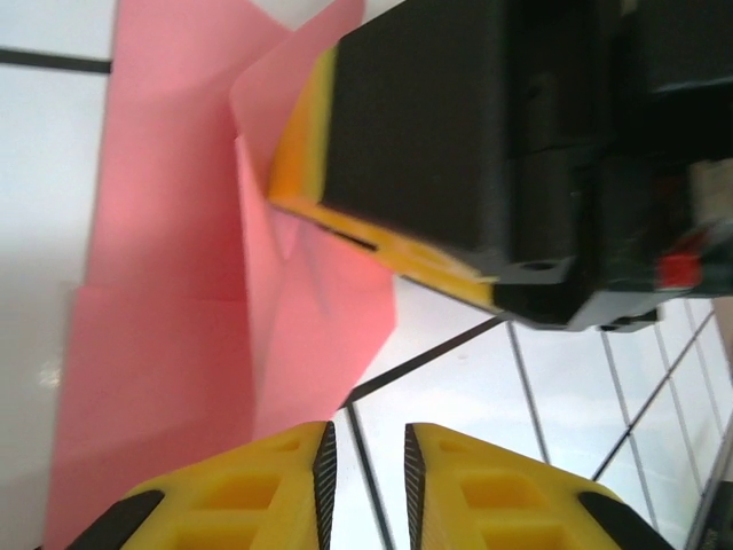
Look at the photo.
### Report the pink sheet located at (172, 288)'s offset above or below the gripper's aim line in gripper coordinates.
up by 2.1 centimeters

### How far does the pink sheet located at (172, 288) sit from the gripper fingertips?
6.0 centimeters

